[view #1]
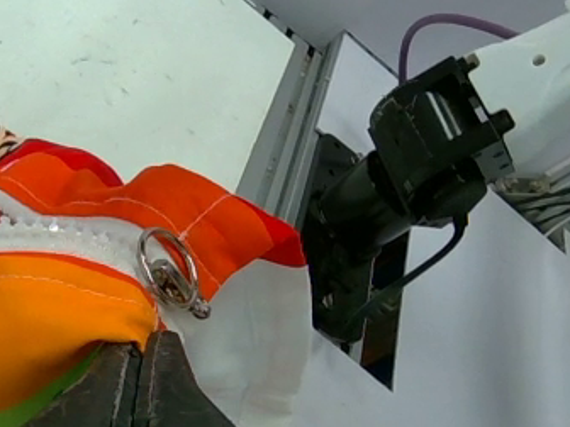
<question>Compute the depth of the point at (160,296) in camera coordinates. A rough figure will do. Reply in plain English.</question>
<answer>15cm from the camera.</answer>
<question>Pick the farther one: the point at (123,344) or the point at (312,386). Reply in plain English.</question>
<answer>The point at (312,386), by depth.</answer>
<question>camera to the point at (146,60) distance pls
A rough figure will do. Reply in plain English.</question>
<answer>Depth: 50cm.</answer>
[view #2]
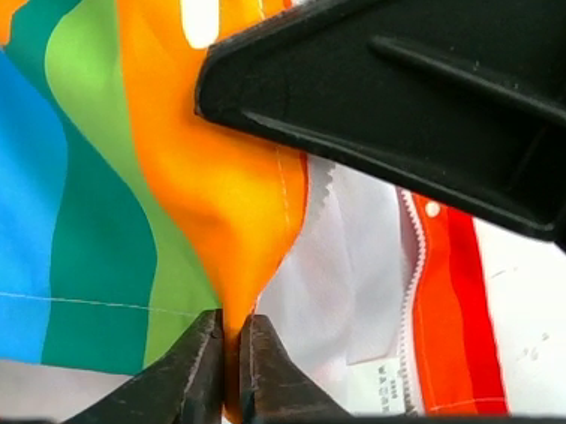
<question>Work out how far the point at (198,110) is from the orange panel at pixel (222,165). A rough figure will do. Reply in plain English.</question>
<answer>It's about 2cm.</answer>
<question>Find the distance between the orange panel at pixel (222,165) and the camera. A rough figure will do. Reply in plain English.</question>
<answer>About 13cm.</answer>
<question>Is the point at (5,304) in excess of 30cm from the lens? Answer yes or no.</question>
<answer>No</answer>
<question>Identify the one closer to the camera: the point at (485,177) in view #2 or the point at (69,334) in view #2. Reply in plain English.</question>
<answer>That would be the point at (485,177) in view #2.</answer>
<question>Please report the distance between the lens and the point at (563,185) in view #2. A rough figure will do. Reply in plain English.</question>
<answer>About 12cm.</answer>
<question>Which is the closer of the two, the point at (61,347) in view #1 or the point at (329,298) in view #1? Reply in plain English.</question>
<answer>Closer: the point at (61,347) in view #1</answer>
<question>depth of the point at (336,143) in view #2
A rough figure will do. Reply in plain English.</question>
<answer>I'd say 12cm.</answer>
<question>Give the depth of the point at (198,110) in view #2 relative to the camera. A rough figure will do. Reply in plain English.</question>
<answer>Roughly 12cm from the viewpoint.</answer>
